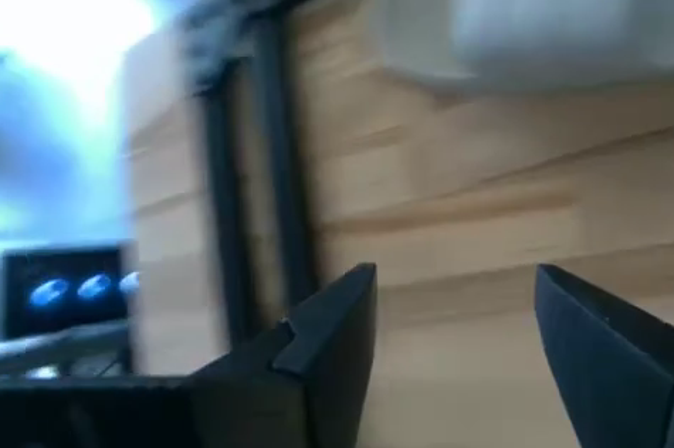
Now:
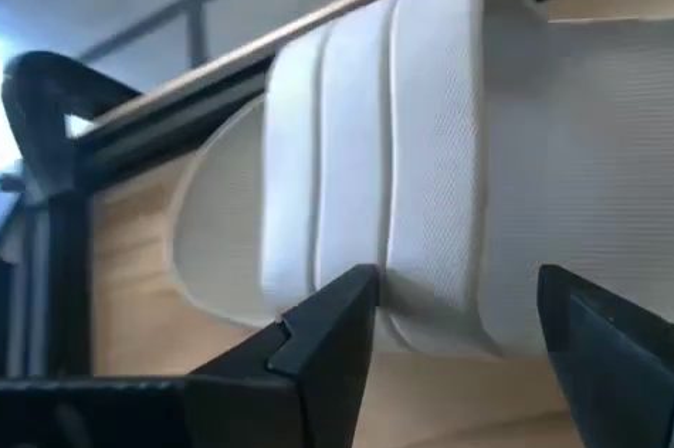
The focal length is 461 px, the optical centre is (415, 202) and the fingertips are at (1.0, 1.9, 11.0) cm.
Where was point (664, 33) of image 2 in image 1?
out of view
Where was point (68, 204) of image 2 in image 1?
[276, 14]
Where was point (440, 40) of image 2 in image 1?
out of view
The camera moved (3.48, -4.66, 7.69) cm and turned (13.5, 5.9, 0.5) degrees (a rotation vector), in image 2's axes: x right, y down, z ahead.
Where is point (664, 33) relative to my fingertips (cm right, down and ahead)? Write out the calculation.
In image 1: out of view, so can't triangulate
Estimated depth ≈ 14.6 cm
Right of the camera = (x - centre x) × depth / focal length = (664 - 415) × 14.6 / 461 = 7.9 cm
Down from the camera = (y - centre y) × depth / focal length = (33 - 202) × 14.6 / 461 = -5.4 cm
From the fingertips = (right, down, depth) - fingertips = (7.9, -5.4, 14.6) - (1.0, 1.9, 11.0) = (6.9, -7.3, 3.6) cm
Is that point where the fingertips would close? no
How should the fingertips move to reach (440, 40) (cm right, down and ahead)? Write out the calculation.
In image 1: out of view, so can't triangulate
Estimated depth ≈ 11.3 cm
Right of the camera = (x - centre x) × depth / focal length = (440 - 415) × 11.3 / 461 = 0.6 cm
Down from the camera = (y - centre y) × depth / focal length = (40 - 202) × 11.3 / 461 = -4.0 cm
From the fingertips = (right, down, depth) - fingertips = (0.6, -4.0, 11.3) - (1.0, 1.9, 11.0) = (-0.4, -5.9, 0.3) cm
Is that point where the fingertips would close? no
